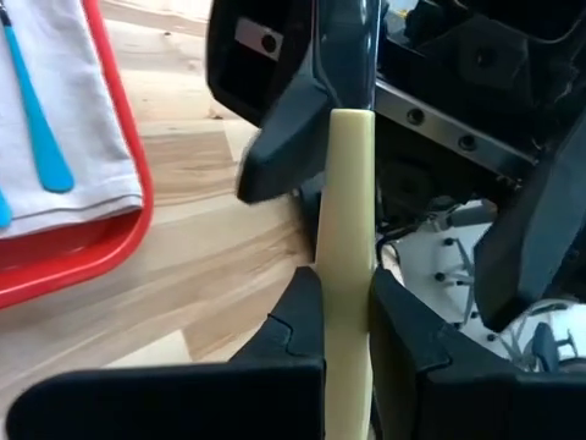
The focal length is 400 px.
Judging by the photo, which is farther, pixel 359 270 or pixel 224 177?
pixel 224 177

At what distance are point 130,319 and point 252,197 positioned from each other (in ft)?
0.779

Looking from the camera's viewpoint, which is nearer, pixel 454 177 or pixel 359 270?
pixel 359 270

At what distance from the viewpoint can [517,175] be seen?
13.2 cm

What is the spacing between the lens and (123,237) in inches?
11.58

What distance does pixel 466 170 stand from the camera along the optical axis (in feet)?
0.482

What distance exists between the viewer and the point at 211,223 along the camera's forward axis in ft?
1.248

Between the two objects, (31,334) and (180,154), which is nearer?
(31,334)

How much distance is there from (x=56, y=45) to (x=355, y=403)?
31.9cm

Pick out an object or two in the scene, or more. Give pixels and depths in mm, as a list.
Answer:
- pale yellow handle (347, 245): 99 mm
- napkin (98, 122): 303 mm

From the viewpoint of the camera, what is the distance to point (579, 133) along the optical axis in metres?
0.101

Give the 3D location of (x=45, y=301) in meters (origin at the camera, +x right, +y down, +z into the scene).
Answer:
(-0.161, 0.053, 0.268)

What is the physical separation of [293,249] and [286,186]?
1.106 ft

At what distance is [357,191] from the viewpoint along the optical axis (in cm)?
9.9

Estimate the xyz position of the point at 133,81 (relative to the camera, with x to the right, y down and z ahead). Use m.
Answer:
(-0.137, -0.120, 0.350)

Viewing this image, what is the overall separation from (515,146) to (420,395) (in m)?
0.103

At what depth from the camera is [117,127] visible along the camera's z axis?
31.0cm

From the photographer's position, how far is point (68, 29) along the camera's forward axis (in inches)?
11.84
